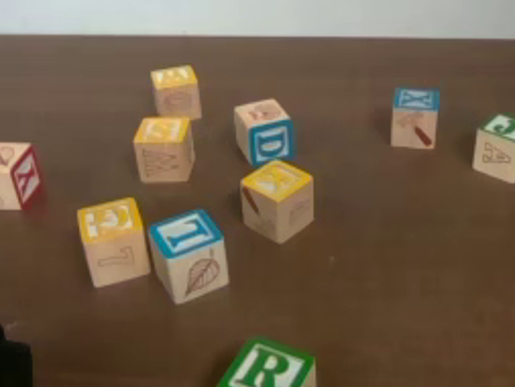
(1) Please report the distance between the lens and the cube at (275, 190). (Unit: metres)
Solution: 0.364
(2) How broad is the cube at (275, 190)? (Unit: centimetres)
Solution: 3.9
